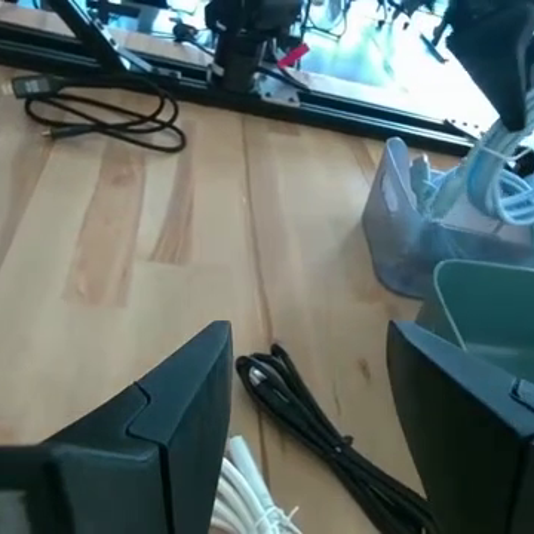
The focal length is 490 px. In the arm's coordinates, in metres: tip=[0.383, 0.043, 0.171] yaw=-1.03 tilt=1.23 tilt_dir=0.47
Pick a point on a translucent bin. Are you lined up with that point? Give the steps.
Translucent bin: at (426, 244)
Where the gripper would land if lowered straight down: below the image
Gap right in the image: about 0.143 m
Gap up in the image: about 0.243 m
Image right, in the arm's axes = (cos(yaw), sin(yaw)) = (cos(-1.03), sin(-1.03)) = (0.515, -0.857)
Image up, in the arm's axes = (-sin(yaw), cos(yaw)) = (0.857, 0.515)
Move = gap right * image right + gap up * image up = 0.143 * (0.515, -0.857) + 0.243 * (0.857, 0.515) = (0.282, 0.003) m
Goal = tip + move = (0.383, 0.043) + (0.282, 0.003) = (0.665, 0.046) m
Distance to move = sqrt(0.282^2 + 0.003^2) = 0.282 m
Lined up (within 0.02 m)? 0.282 >= 0.02, so no
